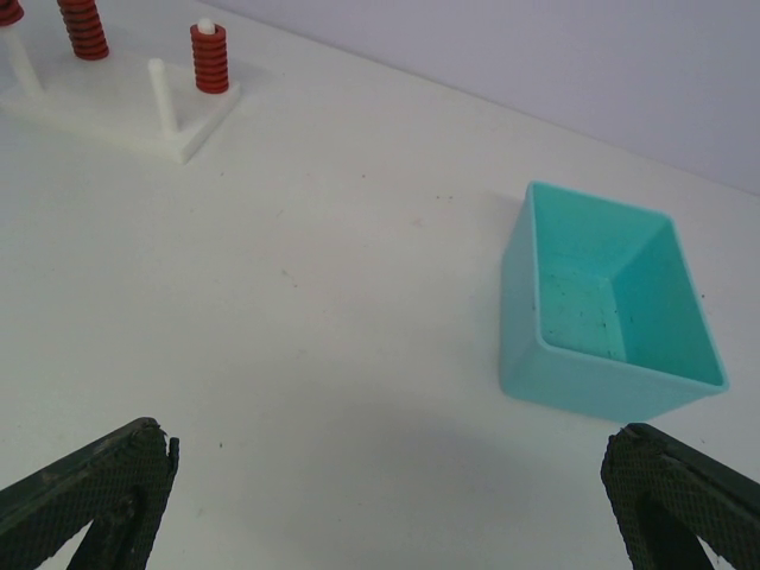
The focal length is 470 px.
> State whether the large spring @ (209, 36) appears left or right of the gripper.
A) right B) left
B) left
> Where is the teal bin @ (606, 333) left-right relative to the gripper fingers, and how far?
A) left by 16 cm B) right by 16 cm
B) right by 16 cm
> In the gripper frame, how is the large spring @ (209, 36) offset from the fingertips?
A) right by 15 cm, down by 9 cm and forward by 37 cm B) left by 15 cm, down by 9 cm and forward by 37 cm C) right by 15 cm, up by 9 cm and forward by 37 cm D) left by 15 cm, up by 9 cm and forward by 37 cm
D) left by 15 cm, up by 9 cm and forward by 37 cm
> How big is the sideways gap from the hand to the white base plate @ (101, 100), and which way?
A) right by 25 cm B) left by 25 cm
B) left by 25 cm
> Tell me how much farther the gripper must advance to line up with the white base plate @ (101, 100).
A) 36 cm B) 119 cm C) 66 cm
A) 36 cm
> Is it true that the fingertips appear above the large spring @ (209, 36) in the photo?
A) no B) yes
A) no
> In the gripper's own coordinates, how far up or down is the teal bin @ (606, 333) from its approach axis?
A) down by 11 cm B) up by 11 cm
A) down by 11 cm
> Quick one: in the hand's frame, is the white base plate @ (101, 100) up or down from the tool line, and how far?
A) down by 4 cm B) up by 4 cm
B) up by 4 cm
